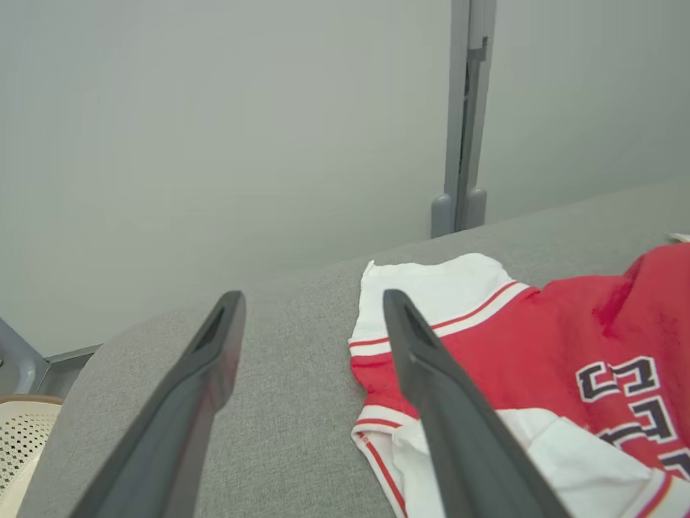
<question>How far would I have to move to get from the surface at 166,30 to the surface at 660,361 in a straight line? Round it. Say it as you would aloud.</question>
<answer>Sixty-three centimetres</answer>
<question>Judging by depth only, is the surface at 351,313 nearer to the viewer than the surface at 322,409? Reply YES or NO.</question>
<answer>NO</answer>
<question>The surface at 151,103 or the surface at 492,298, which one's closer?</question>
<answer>The surface at 492,298</answer>
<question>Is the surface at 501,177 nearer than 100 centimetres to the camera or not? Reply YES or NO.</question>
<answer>YES</answer>
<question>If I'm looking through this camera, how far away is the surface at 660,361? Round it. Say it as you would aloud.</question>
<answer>Twenty-three centimetres</answer>
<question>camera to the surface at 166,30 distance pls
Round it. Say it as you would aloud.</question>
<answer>Forty-seven centimetres</answer>
